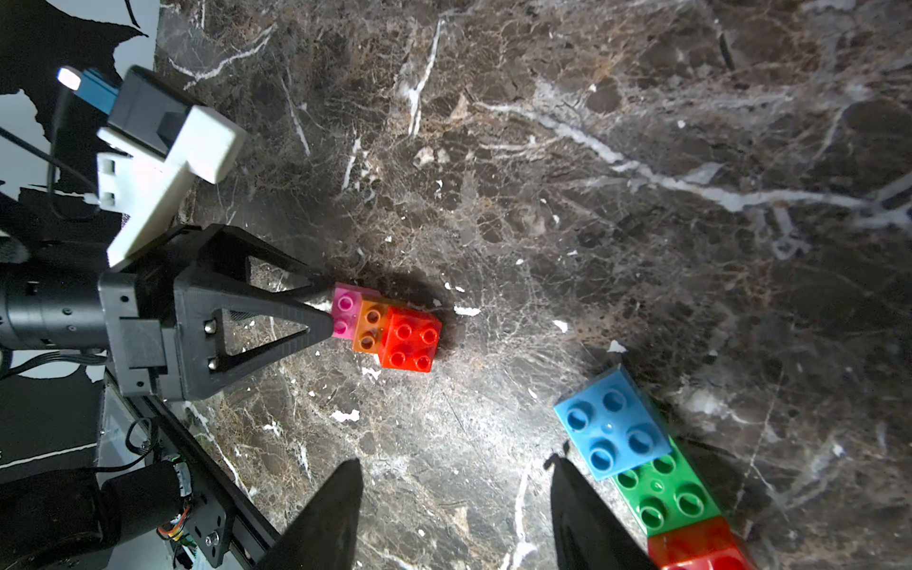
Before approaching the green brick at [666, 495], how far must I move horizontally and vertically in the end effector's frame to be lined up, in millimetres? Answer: right by 91 millimetres, down by 45 millimetres
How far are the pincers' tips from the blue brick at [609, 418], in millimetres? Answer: approx. 72 millimetres
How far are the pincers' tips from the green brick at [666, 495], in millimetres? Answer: approx. 104 millimetres
